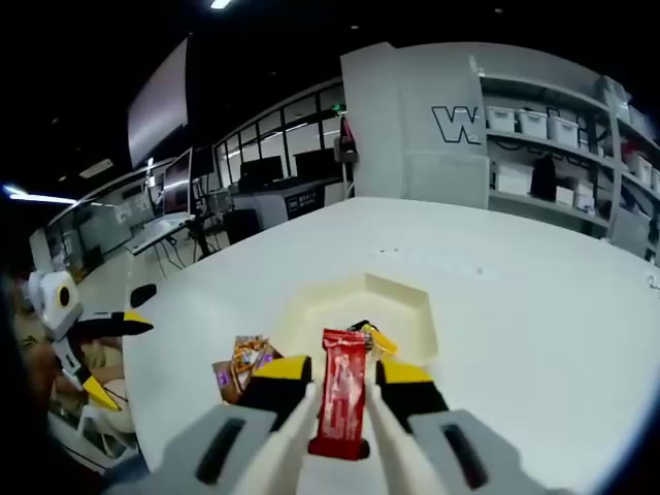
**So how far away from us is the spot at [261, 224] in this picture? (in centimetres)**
249.6

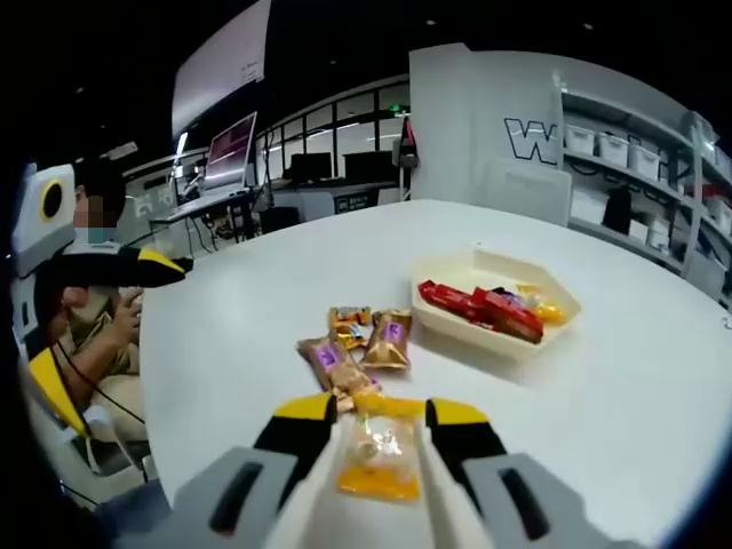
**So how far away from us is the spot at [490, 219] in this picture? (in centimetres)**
75.4

